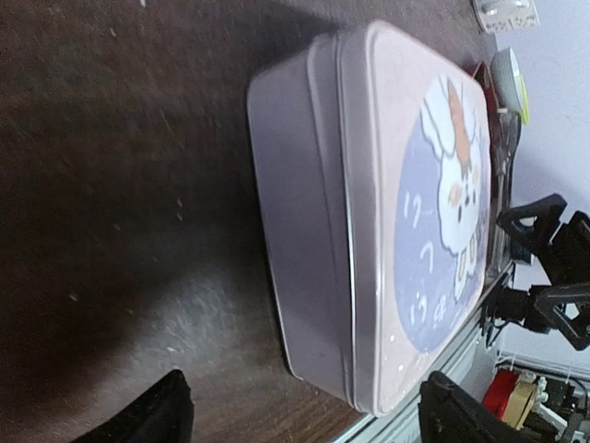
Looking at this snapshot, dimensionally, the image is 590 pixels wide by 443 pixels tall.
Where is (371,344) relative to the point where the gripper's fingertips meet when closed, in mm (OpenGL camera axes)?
(26, 8, -23)

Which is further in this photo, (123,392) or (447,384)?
(123,392)

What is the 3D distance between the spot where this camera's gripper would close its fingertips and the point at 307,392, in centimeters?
10.6

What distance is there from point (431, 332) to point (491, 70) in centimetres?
47.6

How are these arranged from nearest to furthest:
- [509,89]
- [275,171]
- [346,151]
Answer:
[346,151]
[275,171]
[509,89]

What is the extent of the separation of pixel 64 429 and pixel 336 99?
0.174 m

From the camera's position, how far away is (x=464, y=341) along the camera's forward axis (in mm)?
411

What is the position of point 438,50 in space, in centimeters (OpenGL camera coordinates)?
(15.4, 20.6, -29.1)

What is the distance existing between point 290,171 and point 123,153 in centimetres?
6.8

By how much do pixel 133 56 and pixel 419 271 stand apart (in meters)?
0.153

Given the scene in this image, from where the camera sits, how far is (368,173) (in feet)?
0.333

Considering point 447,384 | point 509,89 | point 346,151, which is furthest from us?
point 509,89

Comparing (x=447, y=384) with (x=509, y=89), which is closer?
(x=447, y=384)

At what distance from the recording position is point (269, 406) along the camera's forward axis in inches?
6.45

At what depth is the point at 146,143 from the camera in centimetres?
11.0

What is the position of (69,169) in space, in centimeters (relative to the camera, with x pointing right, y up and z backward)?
(-8.6, 2.2, -9.0)

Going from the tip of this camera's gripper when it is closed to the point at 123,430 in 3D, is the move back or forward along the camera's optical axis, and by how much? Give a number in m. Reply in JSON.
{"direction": "back", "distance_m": 0.038}

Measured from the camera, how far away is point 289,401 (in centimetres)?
17.4

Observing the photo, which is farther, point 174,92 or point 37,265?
point 174,92

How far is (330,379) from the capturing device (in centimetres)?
14.0

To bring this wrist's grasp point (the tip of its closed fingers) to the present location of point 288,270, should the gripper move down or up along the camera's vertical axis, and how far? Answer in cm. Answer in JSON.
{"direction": "up", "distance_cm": 3.5}

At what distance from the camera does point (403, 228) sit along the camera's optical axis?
0.115m

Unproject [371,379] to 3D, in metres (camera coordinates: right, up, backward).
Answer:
(0.029, -0.064, -0.121)

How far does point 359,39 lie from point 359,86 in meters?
0.018

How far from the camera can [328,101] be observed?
10.4cm

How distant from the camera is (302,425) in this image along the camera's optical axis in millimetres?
185

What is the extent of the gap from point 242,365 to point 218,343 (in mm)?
21
